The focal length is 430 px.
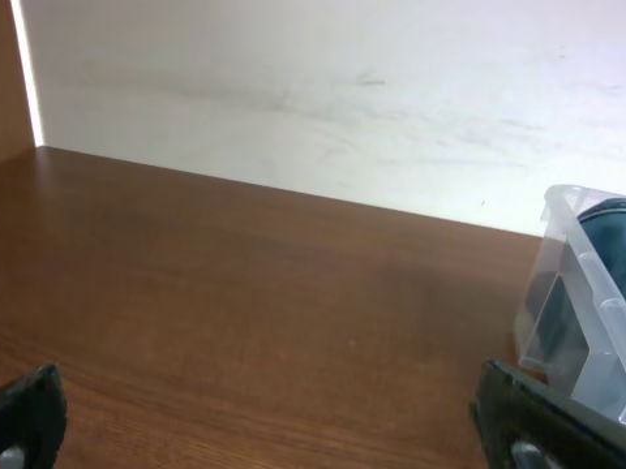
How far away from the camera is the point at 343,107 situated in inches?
22.44

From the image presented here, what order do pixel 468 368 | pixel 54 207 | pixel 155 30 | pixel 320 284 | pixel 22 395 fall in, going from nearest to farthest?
pixel 22 395 < pixel 468 368 < pixel 320 284 < pixel 54 207 < pixel 155 30

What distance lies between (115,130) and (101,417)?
0.489m

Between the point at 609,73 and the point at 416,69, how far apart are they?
21.2 centimetres

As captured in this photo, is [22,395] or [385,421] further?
[385,421]

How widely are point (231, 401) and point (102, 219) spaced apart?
30.7 cm

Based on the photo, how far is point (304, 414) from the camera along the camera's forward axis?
0.296 m

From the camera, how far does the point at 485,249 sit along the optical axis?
1.822 feet

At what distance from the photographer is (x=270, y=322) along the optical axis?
37.5 cm

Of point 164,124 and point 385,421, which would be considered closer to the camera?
point 385,421

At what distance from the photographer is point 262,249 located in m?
0.479

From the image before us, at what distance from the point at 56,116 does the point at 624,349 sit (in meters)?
0.734

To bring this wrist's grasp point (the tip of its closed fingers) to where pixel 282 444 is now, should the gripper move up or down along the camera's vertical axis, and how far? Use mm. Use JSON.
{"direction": "down", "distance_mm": 103}

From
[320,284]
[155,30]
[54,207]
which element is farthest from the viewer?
[155,30]

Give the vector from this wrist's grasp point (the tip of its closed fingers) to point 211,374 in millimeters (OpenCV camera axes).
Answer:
(-67, 72, 219)

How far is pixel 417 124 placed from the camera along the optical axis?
1.860 feet

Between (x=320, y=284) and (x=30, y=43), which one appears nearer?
(x=320, y=284)

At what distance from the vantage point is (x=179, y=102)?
59.7cm

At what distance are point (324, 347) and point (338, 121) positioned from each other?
332mm

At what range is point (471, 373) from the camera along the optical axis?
0.359m

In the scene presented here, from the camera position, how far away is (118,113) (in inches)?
24.31

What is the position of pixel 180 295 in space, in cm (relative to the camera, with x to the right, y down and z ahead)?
(-12.5, 5.7, 38.8)

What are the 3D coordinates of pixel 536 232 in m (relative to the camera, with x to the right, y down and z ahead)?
(0.306, -0.003, 0.611)

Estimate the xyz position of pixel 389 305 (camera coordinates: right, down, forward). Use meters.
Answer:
(0.073, 0.070, 0.423)

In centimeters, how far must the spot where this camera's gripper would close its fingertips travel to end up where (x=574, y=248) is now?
25.8

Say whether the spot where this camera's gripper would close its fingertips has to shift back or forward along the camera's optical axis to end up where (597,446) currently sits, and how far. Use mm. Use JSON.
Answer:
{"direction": "back", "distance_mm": 30}

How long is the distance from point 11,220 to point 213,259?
0.246 metres
